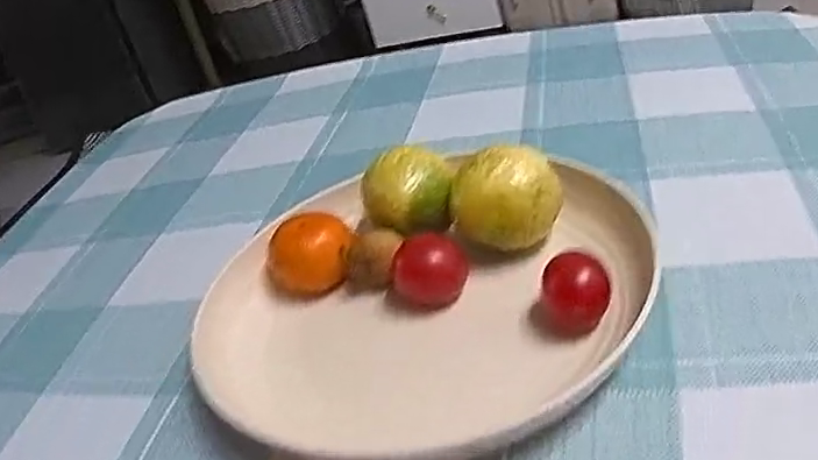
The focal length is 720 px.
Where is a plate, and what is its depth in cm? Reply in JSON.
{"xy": [347, 377], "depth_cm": 28.7}
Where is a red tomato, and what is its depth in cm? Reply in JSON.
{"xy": [431, 267], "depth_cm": 28.9}
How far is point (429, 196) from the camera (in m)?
0.313
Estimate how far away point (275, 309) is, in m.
0.338
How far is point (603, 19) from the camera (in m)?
1.539
